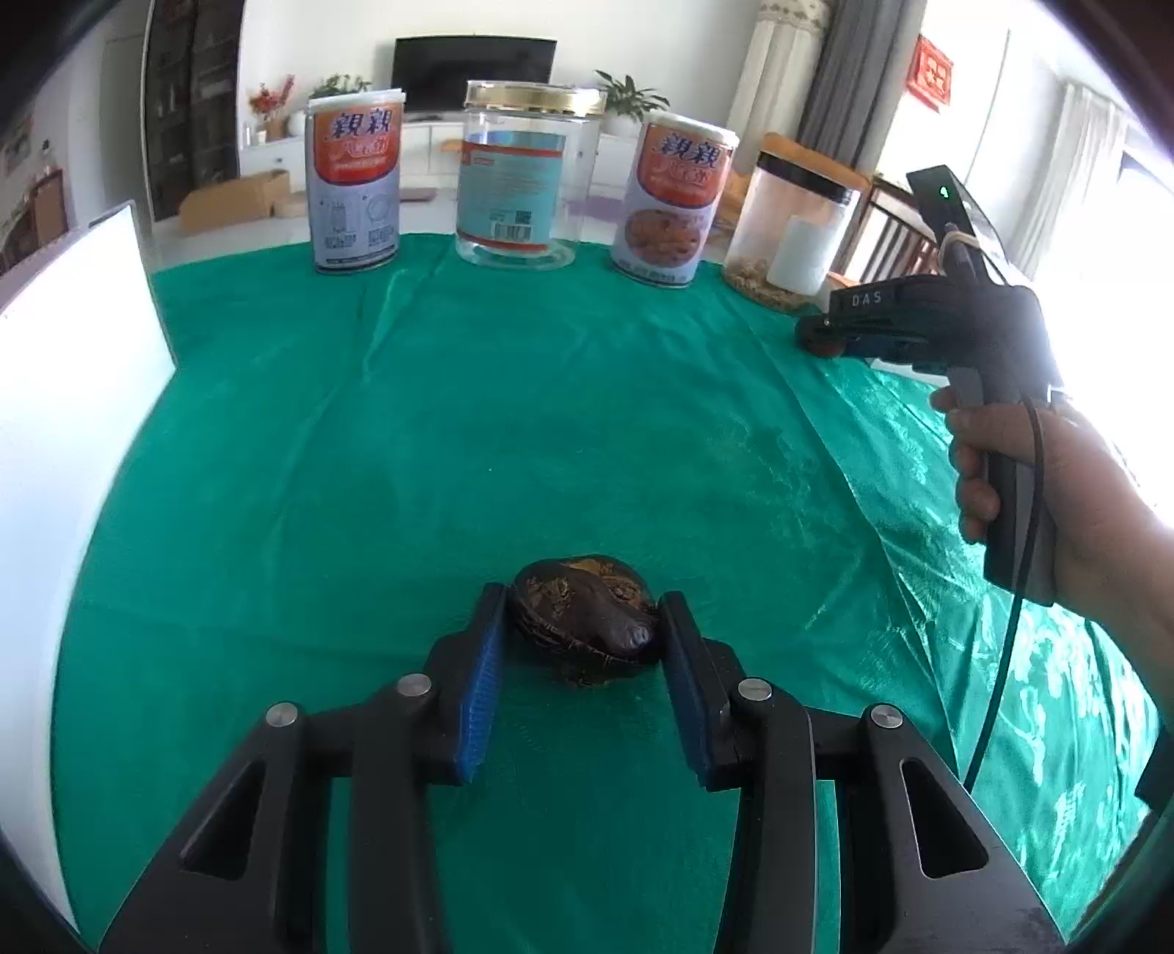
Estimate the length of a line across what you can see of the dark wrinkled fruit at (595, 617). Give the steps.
Physical size ≈ 3.4 cm
Edges: (517, 627), (655, 611)
Size in the image = sqrt((655 - 517)^2 + (627 - 611)^2) = 139 px
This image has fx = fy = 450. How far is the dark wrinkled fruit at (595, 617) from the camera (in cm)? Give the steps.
Distance = focal length * physical size / size in the image = 450 * 3.4 / 139 = 11.0 cm
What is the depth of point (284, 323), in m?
0.198
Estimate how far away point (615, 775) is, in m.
0.101
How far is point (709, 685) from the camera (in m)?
0.077
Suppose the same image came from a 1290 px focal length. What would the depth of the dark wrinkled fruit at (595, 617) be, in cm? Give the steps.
Distance = focal length * physical size / size in the image = 1290 * 3.4 / 139 = 31.6 cm
